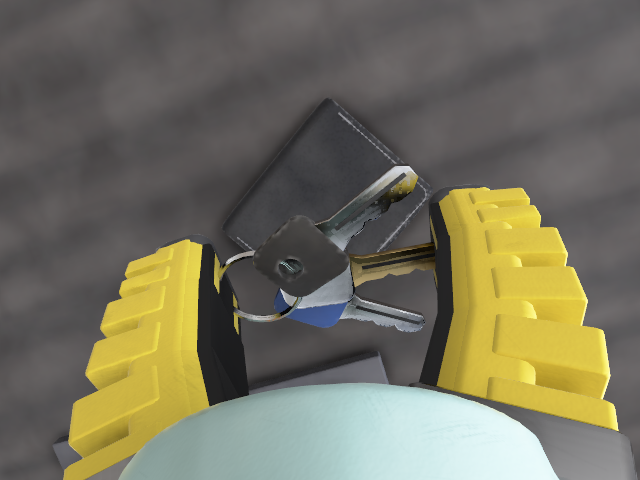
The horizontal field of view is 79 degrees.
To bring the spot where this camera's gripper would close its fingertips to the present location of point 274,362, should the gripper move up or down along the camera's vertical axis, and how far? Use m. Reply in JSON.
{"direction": "down", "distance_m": 0.081}

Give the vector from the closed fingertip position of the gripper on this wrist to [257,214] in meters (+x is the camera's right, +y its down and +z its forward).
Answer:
(-0.043, -0.026, 0.135)

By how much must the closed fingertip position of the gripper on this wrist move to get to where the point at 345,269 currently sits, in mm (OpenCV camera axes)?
(5, -1, -7)

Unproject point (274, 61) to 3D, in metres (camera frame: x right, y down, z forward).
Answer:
(-0.030, -0.116, 0.254)

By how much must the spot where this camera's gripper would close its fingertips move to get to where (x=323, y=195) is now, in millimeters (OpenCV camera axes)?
(0, -38, 131)

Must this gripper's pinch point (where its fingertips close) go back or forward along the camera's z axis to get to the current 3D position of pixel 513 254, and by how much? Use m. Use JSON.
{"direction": "back", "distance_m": 0.036}

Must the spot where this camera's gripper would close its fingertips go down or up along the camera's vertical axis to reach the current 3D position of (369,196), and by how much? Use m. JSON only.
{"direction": "up", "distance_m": 0.020}

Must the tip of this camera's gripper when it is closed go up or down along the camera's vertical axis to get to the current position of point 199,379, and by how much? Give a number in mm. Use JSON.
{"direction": "down", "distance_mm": 17}

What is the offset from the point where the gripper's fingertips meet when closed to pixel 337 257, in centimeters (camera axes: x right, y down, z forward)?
(0.3, -0.4, -0.9)

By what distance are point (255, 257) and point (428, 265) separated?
0.05 meters

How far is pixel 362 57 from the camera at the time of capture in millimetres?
251

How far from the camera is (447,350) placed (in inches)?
2.69

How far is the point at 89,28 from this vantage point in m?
0.26

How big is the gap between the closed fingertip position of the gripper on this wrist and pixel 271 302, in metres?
0.17

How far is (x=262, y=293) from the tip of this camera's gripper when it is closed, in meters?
0.17

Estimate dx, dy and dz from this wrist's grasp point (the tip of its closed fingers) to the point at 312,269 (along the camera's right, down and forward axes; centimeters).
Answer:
(-0.4, -0.1, -0.7)

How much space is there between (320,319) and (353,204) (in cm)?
4.6

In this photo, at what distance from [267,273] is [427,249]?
1.82 inches

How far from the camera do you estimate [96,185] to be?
10.73 inches

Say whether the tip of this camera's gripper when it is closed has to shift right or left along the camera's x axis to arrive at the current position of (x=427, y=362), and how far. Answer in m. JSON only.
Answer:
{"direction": "right", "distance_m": 0.016}
